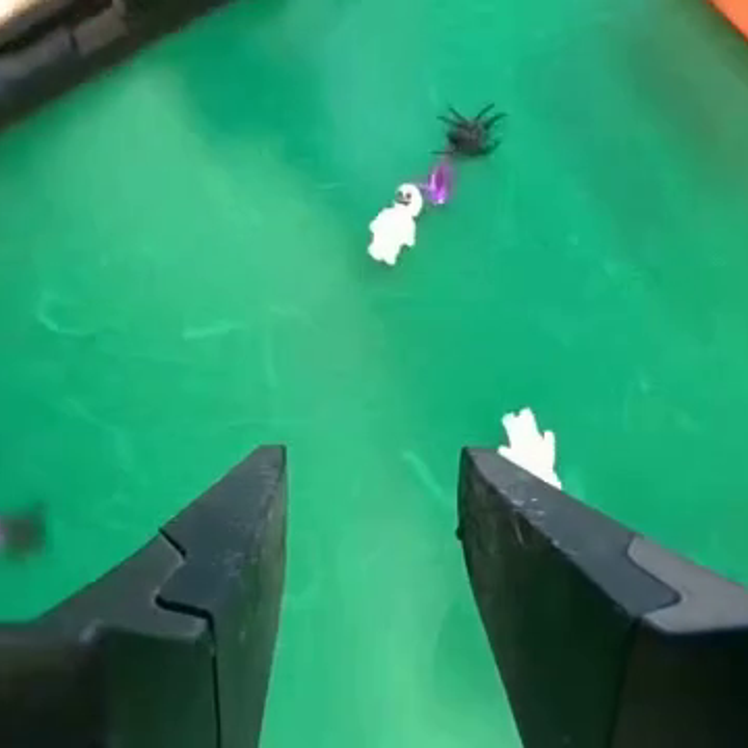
[request] Which edge of the image, left or right, is the gripper closer to than the spider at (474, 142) is?
(A) right (B) left
[reply] (B) left
[request] Which direction, left or right, do you sweep the spider to get it closer to the gripper, as the camera sees it?
(A) right (B) left
[reply] (B) left
